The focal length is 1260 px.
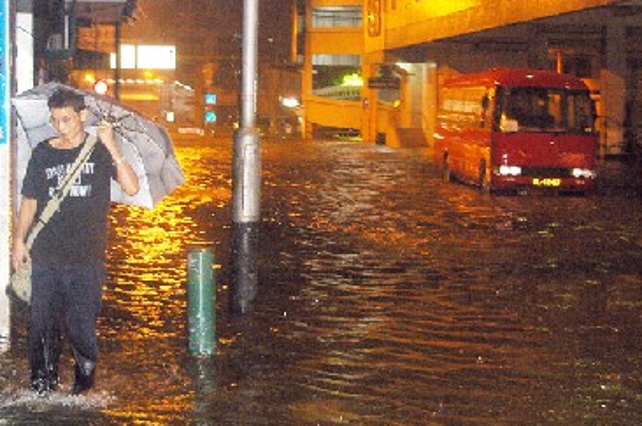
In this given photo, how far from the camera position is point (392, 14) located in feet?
209

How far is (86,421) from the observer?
7.96 m

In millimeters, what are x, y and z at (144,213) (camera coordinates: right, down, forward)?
(-3398, -4, 24579)

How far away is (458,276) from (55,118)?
319 inches

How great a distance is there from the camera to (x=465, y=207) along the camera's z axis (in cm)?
2608

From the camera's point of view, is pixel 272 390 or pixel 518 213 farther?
pixel 518 213

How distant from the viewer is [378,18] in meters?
66.5

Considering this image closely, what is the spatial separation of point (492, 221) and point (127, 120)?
48.8ft

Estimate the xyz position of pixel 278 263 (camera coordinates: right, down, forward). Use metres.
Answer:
(-0.56, 0.66, 16.50)

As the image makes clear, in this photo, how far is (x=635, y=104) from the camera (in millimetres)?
73783

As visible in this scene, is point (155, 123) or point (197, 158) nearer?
point (155, 123)

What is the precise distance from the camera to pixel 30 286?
8569 millimetres

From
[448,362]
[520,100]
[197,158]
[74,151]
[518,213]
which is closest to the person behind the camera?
[74,151]

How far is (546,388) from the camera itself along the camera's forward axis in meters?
9.10

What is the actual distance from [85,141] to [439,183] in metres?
26.6

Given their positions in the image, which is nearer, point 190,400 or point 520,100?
point 190,400

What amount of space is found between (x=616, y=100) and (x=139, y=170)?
43.3 meters

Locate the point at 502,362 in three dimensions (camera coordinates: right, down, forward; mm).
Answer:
(1457, 1197, 10107)

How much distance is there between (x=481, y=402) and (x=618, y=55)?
1671 inches

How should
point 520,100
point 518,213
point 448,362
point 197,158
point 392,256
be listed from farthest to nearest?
point 197,158 → point 520,100 → point 518,213 → point 392,256 → point 448,362

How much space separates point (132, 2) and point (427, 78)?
38.4 meters

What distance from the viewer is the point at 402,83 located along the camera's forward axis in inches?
2672

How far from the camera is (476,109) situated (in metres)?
31.5
